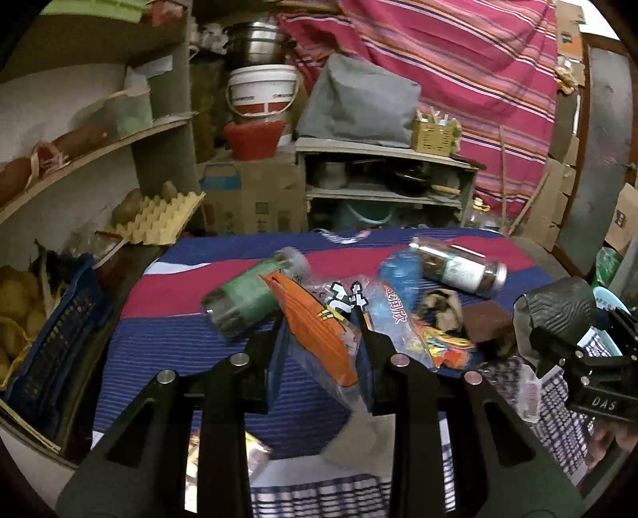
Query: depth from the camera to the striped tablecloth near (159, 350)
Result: About 22.5 cm.
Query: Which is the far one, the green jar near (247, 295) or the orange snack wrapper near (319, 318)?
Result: The green jar.
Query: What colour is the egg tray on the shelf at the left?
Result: Pale yellow.
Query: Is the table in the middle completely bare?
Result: No, it is covered with a cloth and cluttered with jars, wrappers and other items.
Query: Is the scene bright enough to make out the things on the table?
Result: Yes, it's reasonably well lit.
